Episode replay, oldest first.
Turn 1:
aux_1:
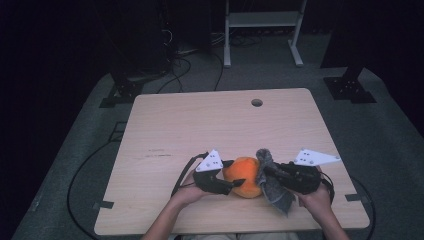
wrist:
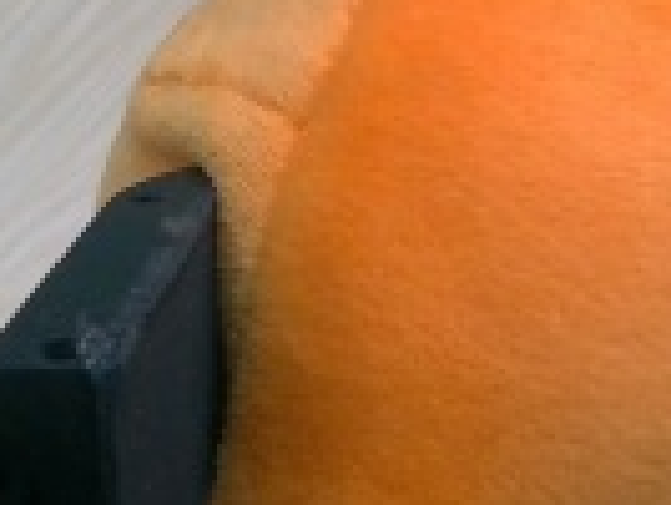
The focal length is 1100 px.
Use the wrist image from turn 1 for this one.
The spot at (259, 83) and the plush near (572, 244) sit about 2.7 centimetres from each other.
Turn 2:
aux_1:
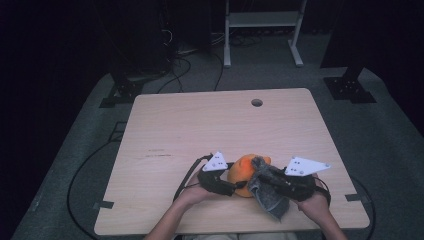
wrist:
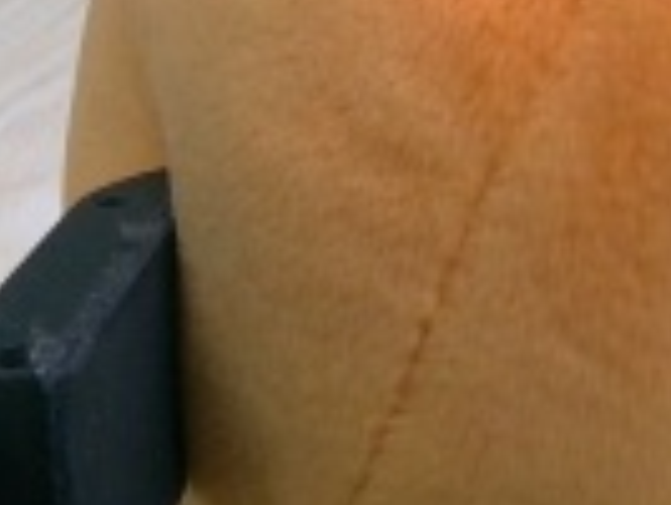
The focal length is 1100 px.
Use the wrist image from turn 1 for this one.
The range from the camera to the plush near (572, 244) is 7.7 centimetres.
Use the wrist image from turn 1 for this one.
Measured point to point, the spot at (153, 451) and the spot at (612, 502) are 3.2 centimetres apart.
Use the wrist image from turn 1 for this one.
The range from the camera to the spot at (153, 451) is 7.4 centimetres.
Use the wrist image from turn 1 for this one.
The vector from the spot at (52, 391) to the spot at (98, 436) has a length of 0.4 centimetres.
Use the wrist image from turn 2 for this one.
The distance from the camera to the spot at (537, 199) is 6.8 centimetres.
